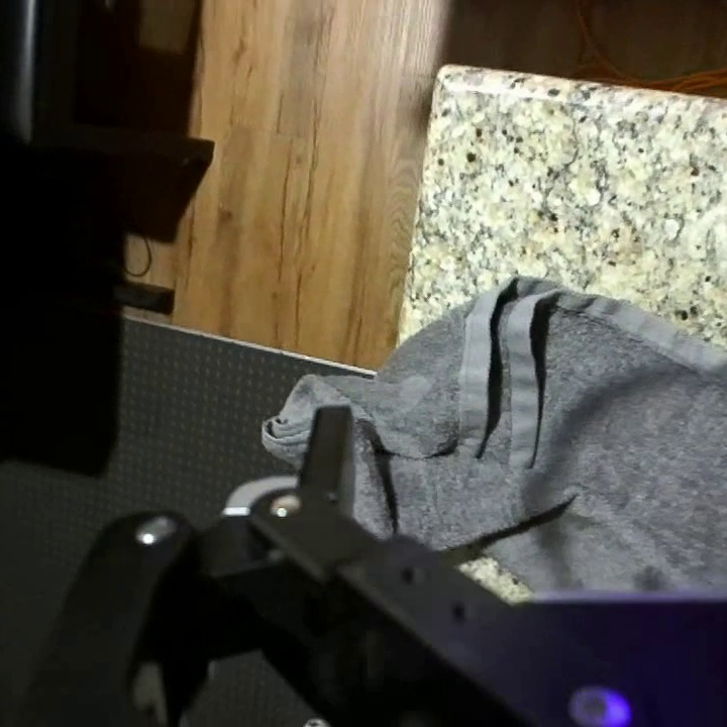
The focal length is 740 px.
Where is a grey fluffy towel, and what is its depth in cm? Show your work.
Location: (548, 405)
Opposite edges: (521, 577), (616, 301)
Size in pixels = sqrt((616 - 521)^2 + (577 - 301)^2) = 292 px
True size ≈ 20.7 cm
Distance from the camera = focal length * true size / size in pixels = 740 * 20.7 / 292 = 52.5 cm
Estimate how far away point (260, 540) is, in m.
0.110
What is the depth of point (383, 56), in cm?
135.6
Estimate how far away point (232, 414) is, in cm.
158.0
